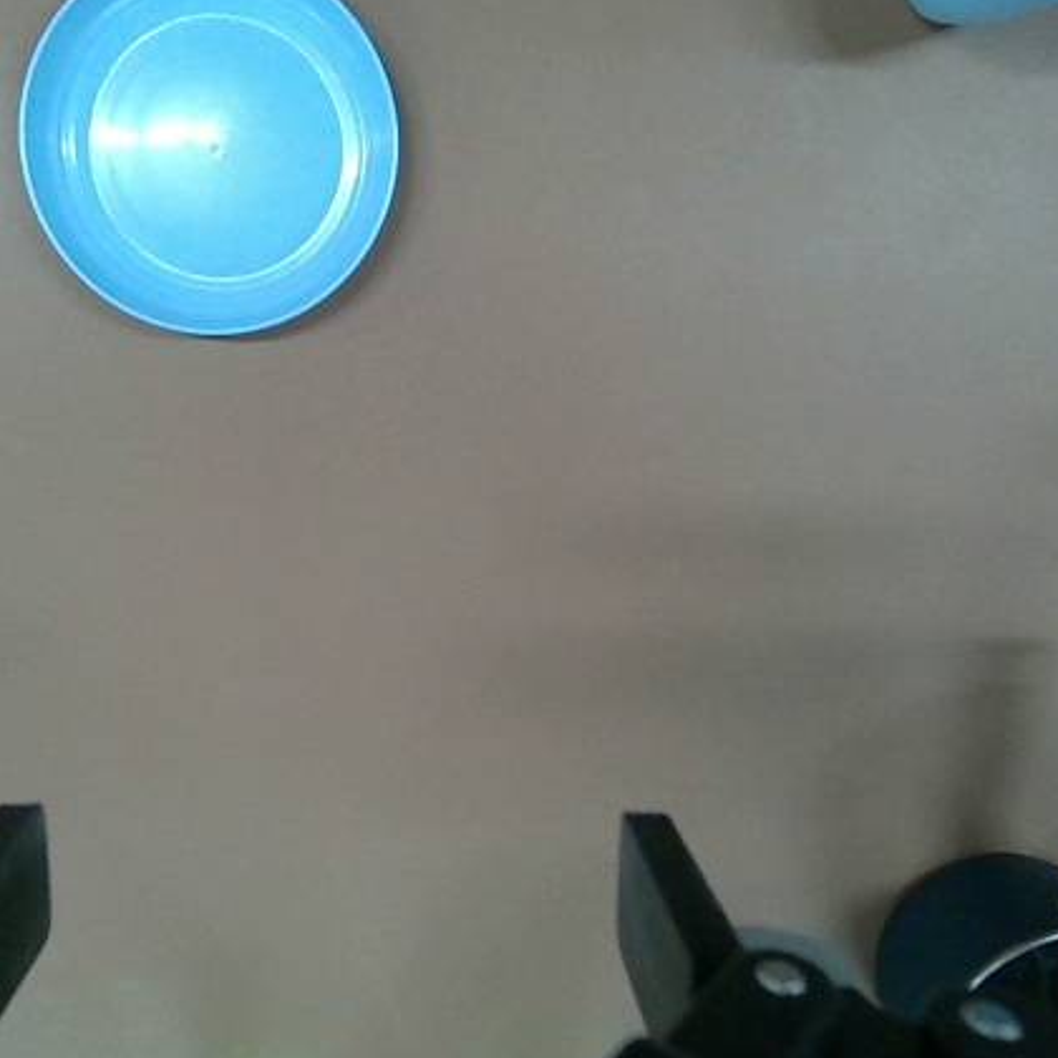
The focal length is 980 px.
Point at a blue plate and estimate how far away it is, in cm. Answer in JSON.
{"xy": [207, 99], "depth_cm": 52.4}
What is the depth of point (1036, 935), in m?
0.552
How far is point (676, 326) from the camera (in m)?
0.560
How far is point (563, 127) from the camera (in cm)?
53.7
